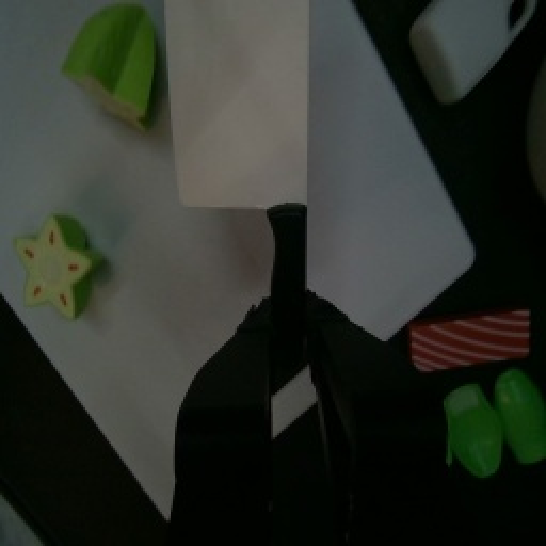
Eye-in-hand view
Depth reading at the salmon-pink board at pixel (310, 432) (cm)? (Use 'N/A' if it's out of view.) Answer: N/A
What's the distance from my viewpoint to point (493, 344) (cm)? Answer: 22.2 cm
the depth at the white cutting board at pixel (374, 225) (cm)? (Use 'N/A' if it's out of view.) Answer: 21.5 cm
